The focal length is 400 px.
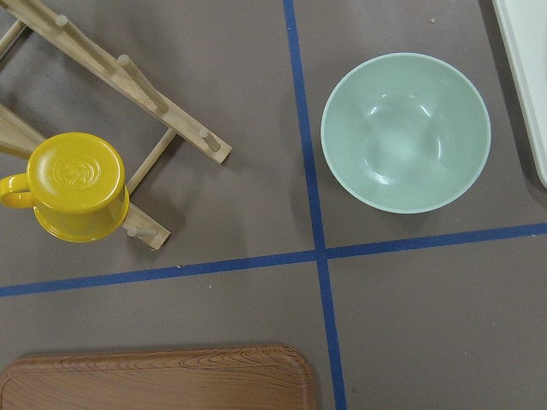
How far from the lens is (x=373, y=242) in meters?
0.369

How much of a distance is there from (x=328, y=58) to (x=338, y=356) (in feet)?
0.937

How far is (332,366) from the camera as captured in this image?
36.0cm

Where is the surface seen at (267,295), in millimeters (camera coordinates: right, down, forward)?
(-5, 84, 373)

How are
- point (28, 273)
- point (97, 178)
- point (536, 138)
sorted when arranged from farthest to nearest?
point (28, 273) > point (536, 138) > point (97, 178)

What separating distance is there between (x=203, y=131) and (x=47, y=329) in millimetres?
251

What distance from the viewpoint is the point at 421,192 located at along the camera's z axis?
1.119 ft

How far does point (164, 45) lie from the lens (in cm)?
41.3

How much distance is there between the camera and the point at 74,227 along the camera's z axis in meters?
0.311

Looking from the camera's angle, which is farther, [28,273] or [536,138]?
[28,273]

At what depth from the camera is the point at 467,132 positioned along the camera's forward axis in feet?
1.082

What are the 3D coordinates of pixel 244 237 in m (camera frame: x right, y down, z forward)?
(-0.028, 0.030, 0.381)

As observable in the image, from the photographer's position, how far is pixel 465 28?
0.383 m

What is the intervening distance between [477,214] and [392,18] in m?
0.208

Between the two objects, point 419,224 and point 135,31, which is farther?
point 135,31

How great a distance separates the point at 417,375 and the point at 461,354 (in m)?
0.043

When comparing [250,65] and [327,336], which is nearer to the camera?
[327,336]

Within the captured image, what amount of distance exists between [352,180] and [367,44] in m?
0.150

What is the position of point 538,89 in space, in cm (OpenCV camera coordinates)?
(24.6, -10.9, 36.6)

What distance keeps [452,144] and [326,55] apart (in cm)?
15.0

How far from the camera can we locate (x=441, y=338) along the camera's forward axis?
1.160ft

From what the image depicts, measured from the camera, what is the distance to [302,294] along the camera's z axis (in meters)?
0.370

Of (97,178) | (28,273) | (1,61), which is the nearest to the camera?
(97,178)
